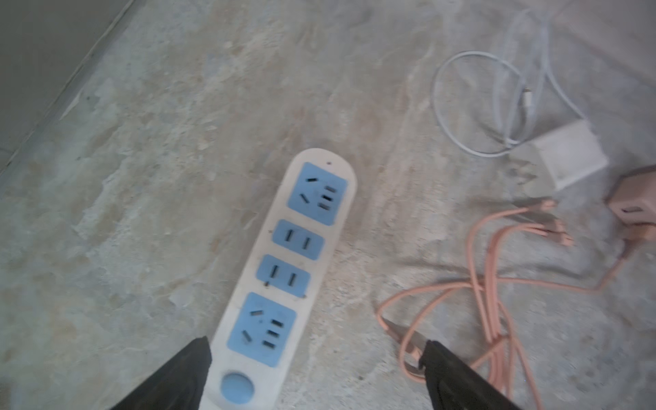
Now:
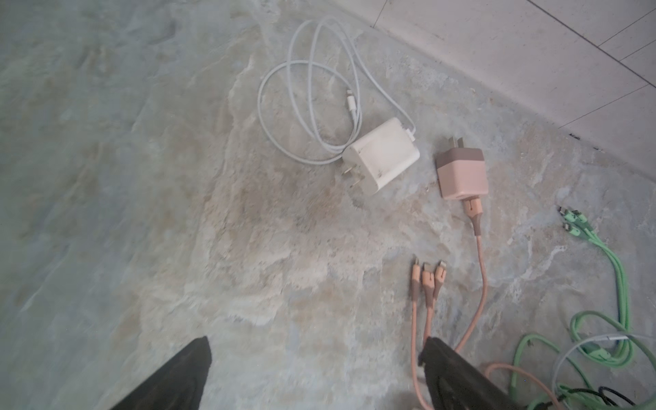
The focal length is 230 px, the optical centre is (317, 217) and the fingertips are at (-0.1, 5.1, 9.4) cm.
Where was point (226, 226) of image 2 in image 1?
[393, 198]
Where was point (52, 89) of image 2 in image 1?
[278, 59]
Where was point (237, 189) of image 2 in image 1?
[406, 166]
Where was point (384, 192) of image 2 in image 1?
[551, 197]
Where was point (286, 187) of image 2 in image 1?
[450, 172]
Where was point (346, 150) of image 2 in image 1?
[521, 146]
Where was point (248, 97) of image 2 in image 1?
[424, 82]
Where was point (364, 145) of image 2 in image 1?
[546, 143]
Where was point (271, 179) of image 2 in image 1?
[437, 163]
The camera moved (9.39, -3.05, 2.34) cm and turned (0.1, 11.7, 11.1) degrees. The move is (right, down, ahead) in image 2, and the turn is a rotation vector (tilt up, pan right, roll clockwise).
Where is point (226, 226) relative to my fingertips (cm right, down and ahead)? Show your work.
Match in image 1: (393, 198)
Lens distortion: small
With the camera's turn undone = (393, 198) rotated by (-0.1, -11.7, -11.1) degrees = (339, 190)
Shift in x = 339 - 226 = 113 px
Pixels from centre = 339 - 317 = 22 px
Depth = (focal length · move right - pixels from centre · move ahead) / shift = (230 · 9.39 - 22 · 2.34) / 113 = (2159.7 - 51.48) / 113 = 2108.22 / 113 = 18.7 cm
Right of the camera = (x - centre x) · depth / focal length = (226 - 317) · 18.7 / 230 = -7.4 cm
Down from the camera = (y - centre y) · depth / focal length = (226 - 217) · 18.7 / 230 = 0.7 cm
From the fingertips = (right, down, depth) - fingertips = (-7.4, 0.7, 18.7) - (-0.1, 5.1, 9.4) = (-7.3, -4.4, 9.3) cm
If I closed now, would that point be between the fingertips? no
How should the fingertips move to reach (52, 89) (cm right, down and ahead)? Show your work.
Match in image 1: (278, 59)
Lens distortion: small
With the camera's turn undone = (278, 59) rotated by (-0.1, -11.7, -11.1) degrees = (195, 64)
Shift in x = 195 - 52 = 143 px
Pixels from centre = 195 - 317 = -122 px
Depth = (focal length · move right - pixels from centre · move ahead) / shift = (230 · 9.39 - (-122) · 2.34) / 143 = (2159.7 - (-285.48)) / 143 = 2445.18 / 143 = 17.1 cm
Right of the camera ≈ -19.7 cm
Down from the camera ≈ -9.0 cm
From the fingertips = (right, down, depth) - fingertips = (-19.7, -9.0, 17.1) - (-0.1, 5.1, 9.4) = (-19.6, -14.1, 7.7) cm
If I closed now, would that point be between the fingertips? no
